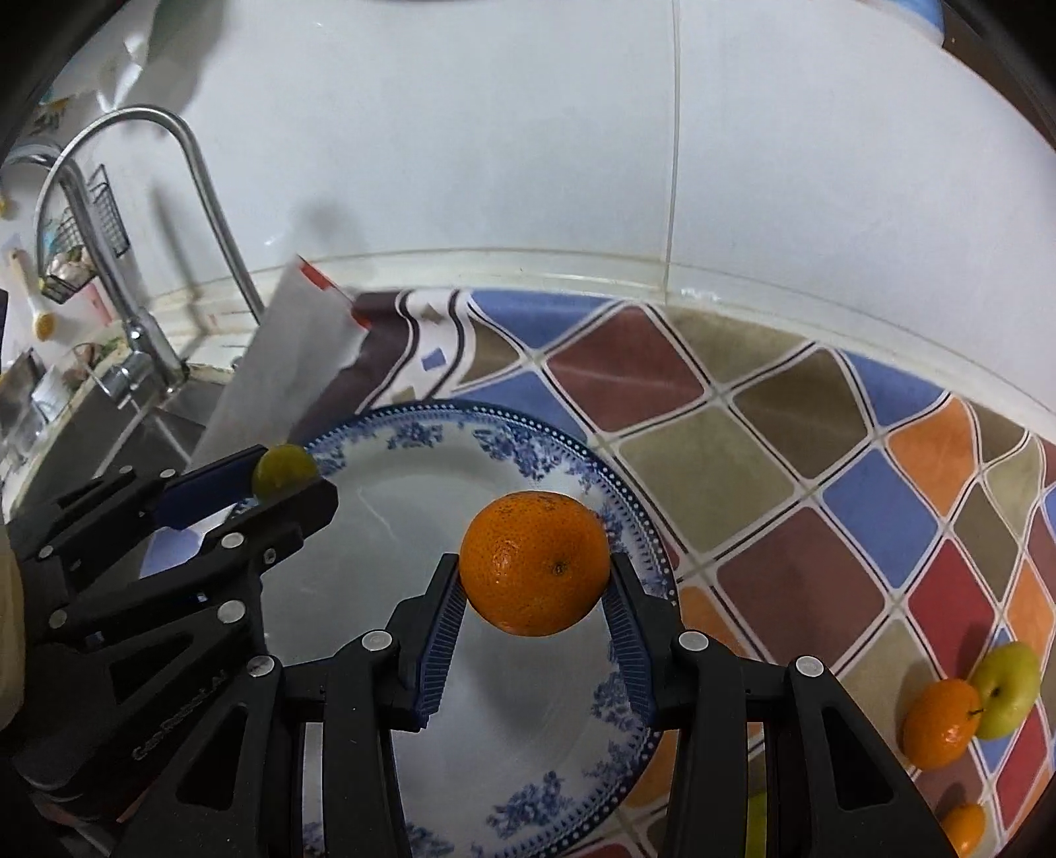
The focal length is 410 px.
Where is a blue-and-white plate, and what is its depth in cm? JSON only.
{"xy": [533, 746], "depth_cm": 11.2}
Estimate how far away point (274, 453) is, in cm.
13.4
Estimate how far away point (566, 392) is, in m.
0.23
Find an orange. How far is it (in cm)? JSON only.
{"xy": [533, 555], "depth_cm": 9.6}
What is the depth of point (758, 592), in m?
0.14
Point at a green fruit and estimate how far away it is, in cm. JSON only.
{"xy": [288, 466], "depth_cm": 13.3}
